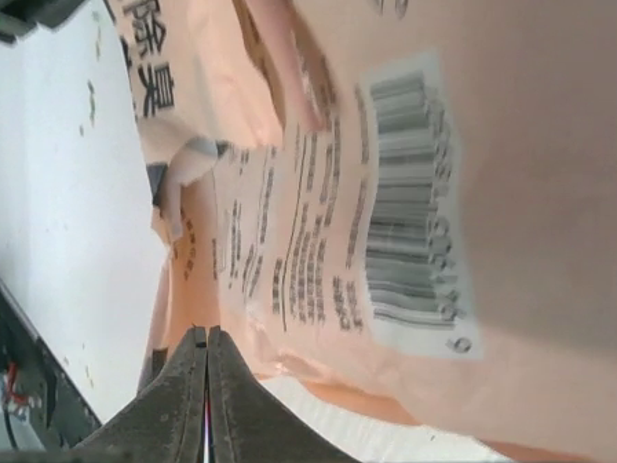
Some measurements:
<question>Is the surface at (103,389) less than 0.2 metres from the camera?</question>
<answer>No</answer>
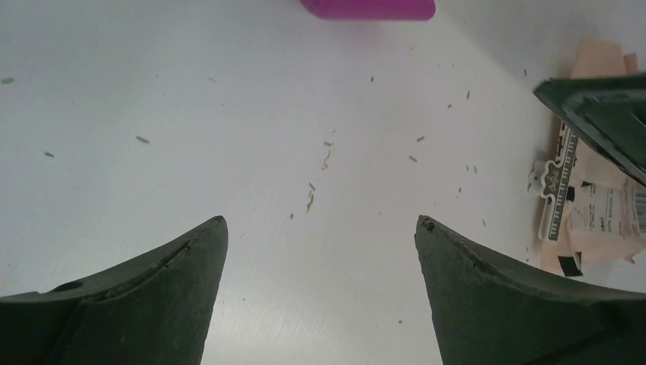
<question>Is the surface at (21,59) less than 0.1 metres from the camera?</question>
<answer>No</answer>
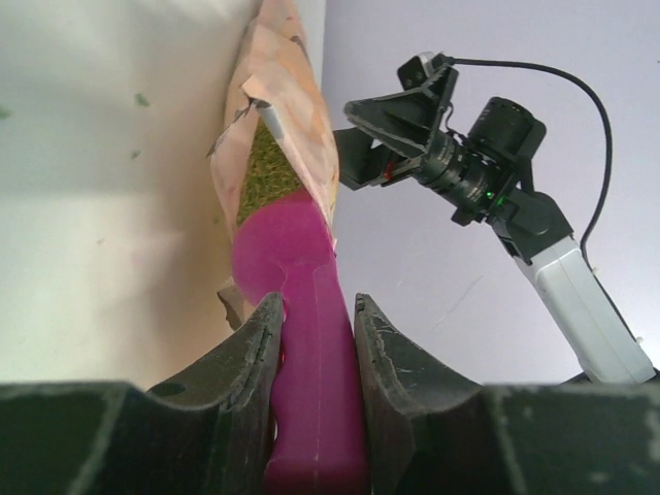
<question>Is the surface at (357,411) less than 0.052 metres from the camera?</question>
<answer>No</answer>
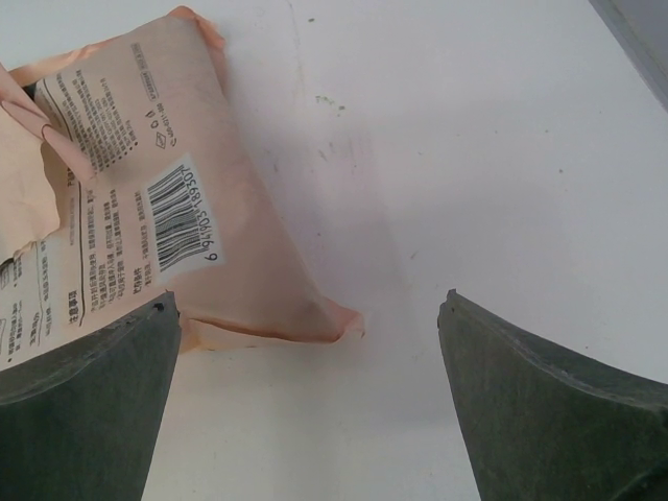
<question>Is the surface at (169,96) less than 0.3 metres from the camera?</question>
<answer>Yes</answer>
